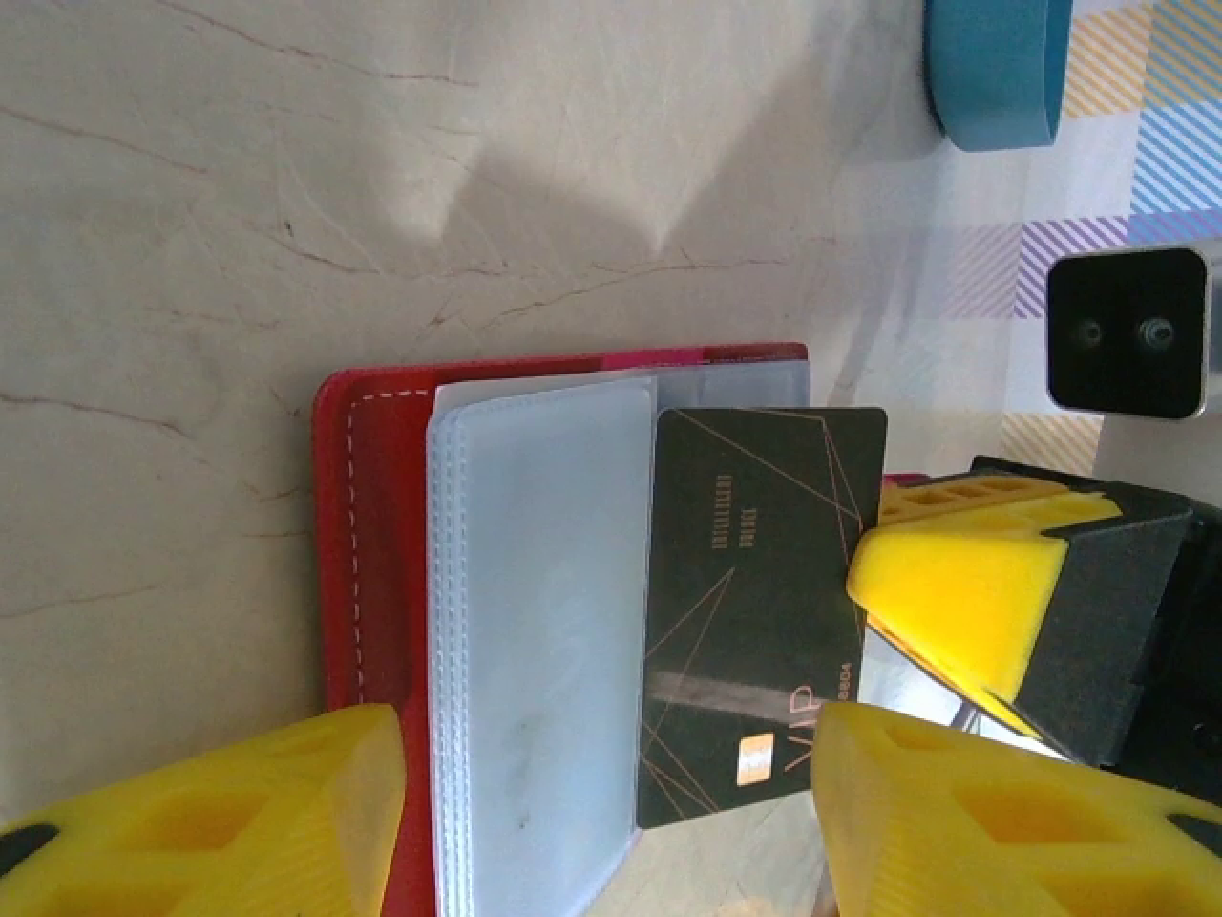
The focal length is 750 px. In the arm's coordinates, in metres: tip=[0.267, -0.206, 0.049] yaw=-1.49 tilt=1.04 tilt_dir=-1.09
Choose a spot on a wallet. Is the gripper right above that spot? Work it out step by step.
Wallet: at (373, 575)
Going straight down, the gripper lands at: (484, 707)
Error right in the picture ≈ -0.014 m
Error up in the picture ≈ 0.021 m
Picture right, in the arm's axes = (cos(yaw), sin(yaw)) = (cos(-1.49), sin(-1.49)) = (0.081, -0.997)
Picture up, in the arm's axes = (-sin(yaw), cos(yaw)) = (0.997, 0.081)
Move = error right × picture right + error up × picture up = -0.014 × (0.081, -0.997) + 0.021 × (0.997, 0.081) = (0.020, 0.016) m
New position = tip + move = (0.267, -0.206) + (0.020, 0.016) = (0.287, -0.190) m
Length of the move = √(0.020² + 0.016²) = 0.026 m
Lined up (within 0.02 m)? 0.026 ≥ 0.02, so no
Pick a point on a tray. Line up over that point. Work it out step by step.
Tray: at (993, 65)
Going straight down, the gripper lands at: (484, 707)
Error right in the picture ≈ 0.267 m
Error up in the picture ≈ 0.165 m
Picture right, in the arm's axes = (cos(yaw), sin(yaw)) = (cos(-1.49), sin(-1.49)) = (0.081, -0.997)
Picture up, in the arm's axes = (-sin(yaw), cos(yaw)) = (0.997, 0.081)
Move = error right × picture right + error up × picture up = 0.267 × (0.081, -0.997) + 0.165 × (0.997, 0.081) = (0.186, -0.253) m
New position = tip + move = (0.267, -0.206) + (0.186, -0.253) = (0.453, -0.459) m
Length of the move = √(0.186² + (-0.253)²) = 0.314 m
Lined up to begin with (within 0.02 m)? 0.314 ≥ 0.02, so no
